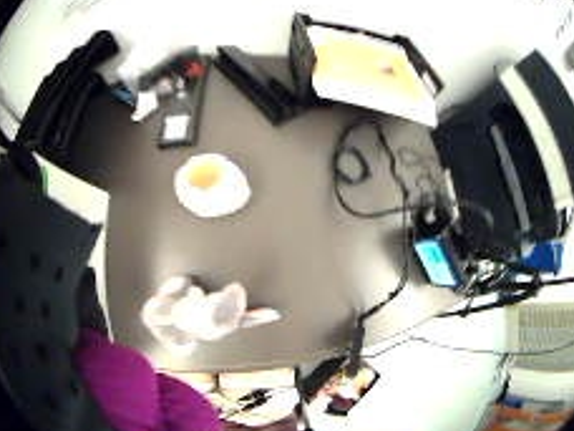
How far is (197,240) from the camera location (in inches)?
12.52

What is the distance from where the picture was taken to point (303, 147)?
375 mm

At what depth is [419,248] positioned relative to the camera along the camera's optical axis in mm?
332

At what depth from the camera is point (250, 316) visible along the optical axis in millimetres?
282

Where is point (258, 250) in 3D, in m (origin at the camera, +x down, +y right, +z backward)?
(0.062, -0.050, -0.328)

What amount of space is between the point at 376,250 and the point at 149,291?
430 millimetres

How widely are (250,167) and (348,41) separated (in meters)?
0.416

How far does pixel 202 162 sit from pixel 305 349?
1.211ft

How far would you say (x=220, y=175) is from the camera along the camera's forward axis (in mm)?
294

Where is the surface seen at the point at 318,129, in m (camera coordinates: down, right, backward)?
(-0.188, 0.069, -0.388)

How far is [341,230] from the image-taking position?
0.348 metres

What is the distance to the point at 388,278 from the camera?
341 mm

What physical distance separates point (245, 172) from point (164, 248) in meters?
0.205

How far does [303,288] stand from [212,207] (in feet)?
0.666

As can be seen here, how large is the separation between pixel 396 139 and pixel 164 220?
55.6 cm

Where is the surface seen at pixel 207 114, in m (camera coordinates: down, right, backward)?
(-0.224, -0.183, -0.376)

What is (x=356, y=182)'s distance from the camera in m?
0.370

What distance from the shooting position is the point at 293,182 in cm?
35.9
